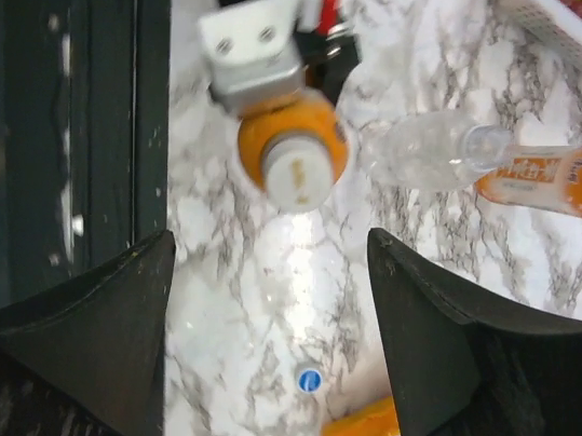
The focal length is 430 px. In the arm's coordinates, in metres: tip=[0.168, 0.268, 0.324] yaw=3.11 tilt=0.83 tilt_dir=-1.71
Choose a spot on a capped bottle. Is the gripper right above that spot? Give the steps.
Capped bottle: pixel (296, 150)
Going straight down, the gripper lands at: (246, 187)
Error right in the picture ≈ 0.014 m
Error up in the picture ≈ 0.031 m
Picture right, in the arm's axes = (cos(yaw), sin(yaw)) = (cos(3.11), sin(3.11)) = (-1.000, 0.032)
Picture up, in the arm's axes = (-sin(yaw), cos(yaw)) = (-0.032, -1.000)
Move = error right * picture right + error up * picture up = 0.014 * (-1.000, 0.032) + 0.031 * (-0.032, -1.000) = (-0.015, -0.031) m
New position = tip + move = (0.168, 0.268) + (-0.015, -0.031) = (0.153, 0.237) m
Distance to move = sqrt((-0.015)^2 + (-0.031)^2) = 0.034 m
Lined up (within 0.02 m)? 0.034 >= 0.02, so no
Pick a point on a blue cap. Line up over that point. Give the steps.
Blue cap: pixel (309, 382)
Going straight down, the gripper lands at: (246, 187)
Error right in the picture ≈ 0.067 m
Error up in the picture ≈ -0.221 m
Picture right, in the arm's axes = (cos(yaw), sin(yaw)) = (cos(3.11), sin(3.11)) = (-1.000, 0.032)
Picture up, in the arm's axes = (-sin(yaw), cos(yaw)) = (-0.032, -1.000)
Move = error right * picture right + error up * picture up = 0.067 * (-1.000, 0.032) + (-0.221) * (-0.032, -1.000) = (-0.060, 0.223) m
New position = tip + move = (0.168, 0.268) + (-0.060, 0.223) = (0.108, 0.491) m
Distance to move = sqrt((-0.060)^2 + 0.223^2) = 0.231 m
Lined up already (within 0.02 m)? 0.231 >= 0.02, so no
